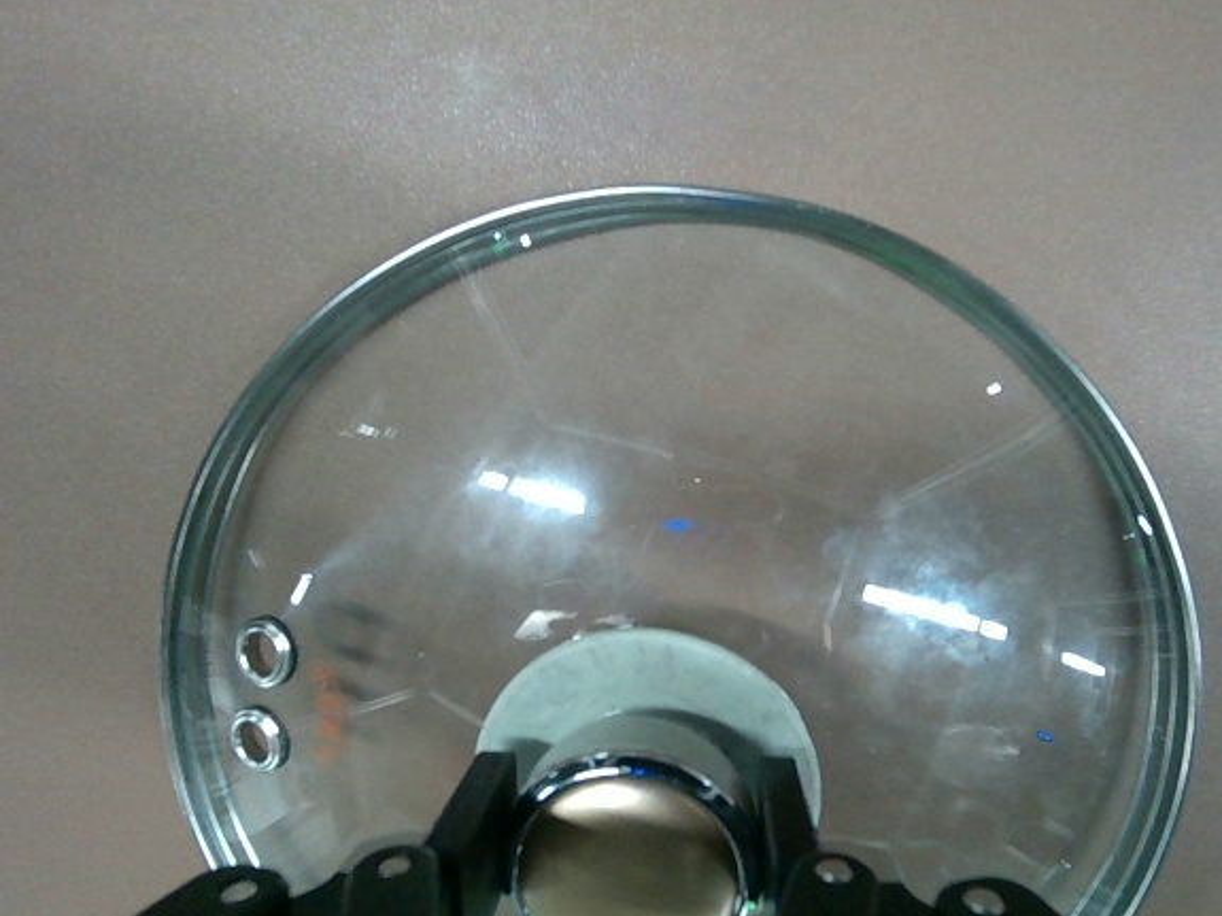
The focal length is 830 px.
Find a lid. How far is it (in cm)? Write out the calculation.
Position in the image: (730, 421)
Edges: (182, 517), (1187, 586)
Size in the image = sqrt((1187 - 182)^2 + (586 - 517)^2) = 1007 px
Physical size ≈ 23.4 cm
Distance = focal length * physical size / size in the image = 830 * 23.4 / 1007 = 19.3 cm
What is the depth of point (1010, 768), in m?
0.20
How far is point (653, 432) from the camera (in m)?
0.18
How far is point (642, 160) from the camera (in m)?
0.18
